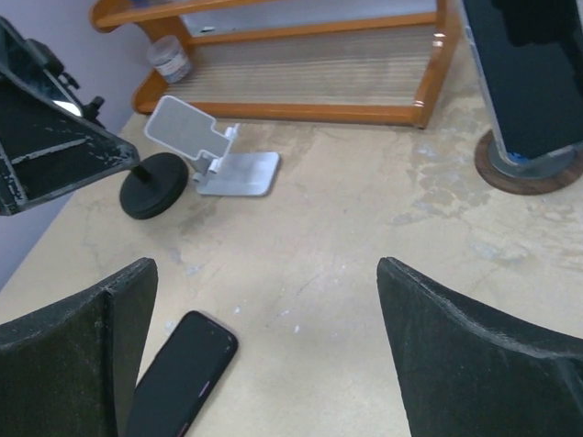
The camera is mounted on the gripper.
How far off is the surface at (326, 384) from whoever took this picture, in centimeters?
Close to 34.4 cm.

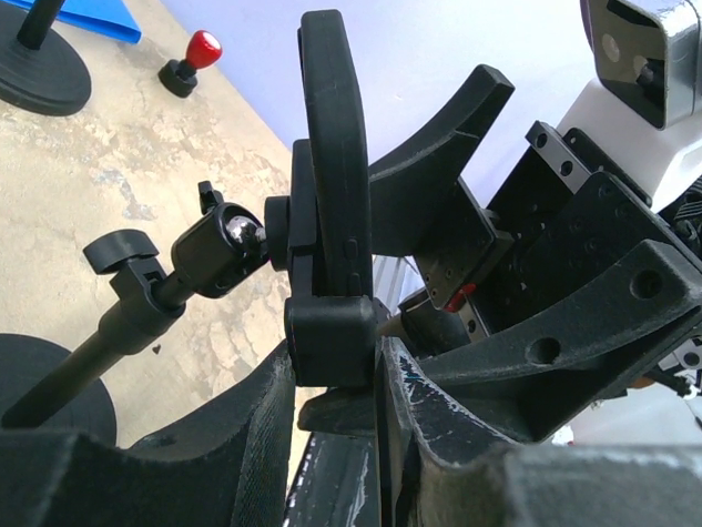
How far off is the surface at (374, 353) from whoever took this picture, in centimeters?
Close to 13.6 cm.

